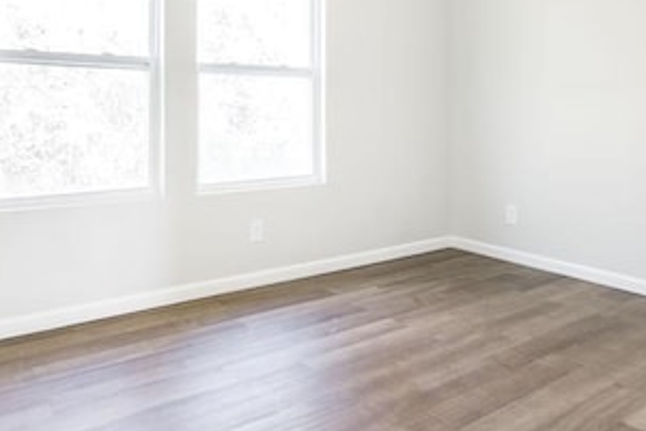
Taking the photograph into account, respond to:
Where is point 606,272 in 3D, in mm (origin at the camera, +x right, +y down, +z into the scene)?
(1828, 350, 3617)

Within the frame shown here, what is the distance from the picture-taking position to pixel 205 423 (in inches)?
87.2

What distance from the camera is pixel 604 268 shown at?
3631 mm

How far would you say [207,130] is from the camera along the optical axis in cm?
355

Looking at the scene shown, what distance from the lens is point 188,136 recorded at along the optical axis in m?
3.40

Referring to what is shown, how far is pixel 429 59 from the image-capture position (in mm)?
4422

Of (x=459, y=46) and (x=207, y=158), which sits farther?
(x=459, y=46)

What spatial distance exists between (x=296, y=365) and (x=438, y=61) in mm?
2840

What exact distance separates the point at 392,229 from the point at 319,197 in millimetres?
734

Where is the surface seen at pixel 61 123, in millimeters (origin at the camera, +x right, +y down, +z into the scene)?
(-1346, -501, 3063)

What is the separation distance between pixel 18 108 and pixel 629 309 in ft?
11.2

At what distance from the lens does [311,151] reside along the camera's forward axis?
4.03m

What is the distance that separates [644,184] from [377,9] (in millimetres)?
2198

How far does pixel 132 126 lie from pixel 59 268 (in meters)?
0.81

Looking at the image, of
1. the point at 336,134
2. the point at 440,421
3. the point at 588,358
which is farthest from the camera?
the point at 336,134

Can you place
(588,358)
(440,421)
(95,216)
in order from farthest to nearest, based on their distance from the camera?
(95,216), (588,358), (440,421)

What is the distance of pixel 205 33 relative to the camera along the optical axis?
3430mm

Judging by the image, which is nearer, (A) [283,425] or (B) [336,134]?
(A) [283,425]

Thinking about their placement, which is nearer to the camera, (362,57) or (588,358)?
(588,358)

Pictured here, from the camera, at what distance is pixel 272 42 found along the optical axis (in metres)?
3.72

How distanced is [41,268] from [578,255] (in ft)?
10.4

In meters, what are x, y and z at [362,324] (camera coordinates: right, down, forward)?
(0.22, 0.54, 3.10)

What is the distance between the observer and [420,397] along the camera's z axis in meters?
2.33
